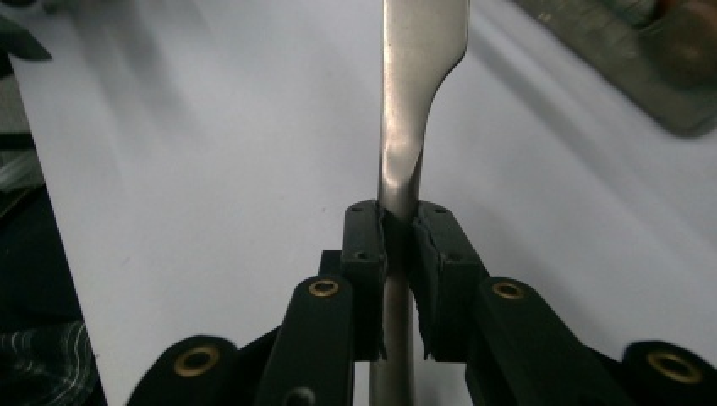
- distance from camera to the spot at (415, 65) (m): 0.086
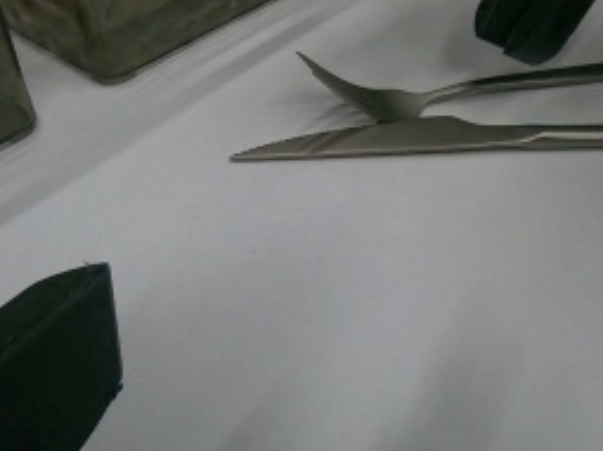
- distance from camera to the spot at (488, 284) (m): 0.168
